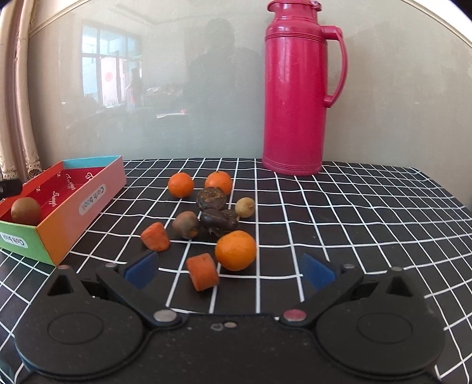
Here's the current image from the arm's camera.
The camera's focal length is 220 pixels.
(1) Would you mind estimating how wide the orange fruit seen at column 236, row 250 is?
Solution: About 3.8cm.
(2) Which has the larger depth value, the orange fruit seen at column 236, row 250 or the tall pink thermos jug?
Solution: The tall pink thermos jug.
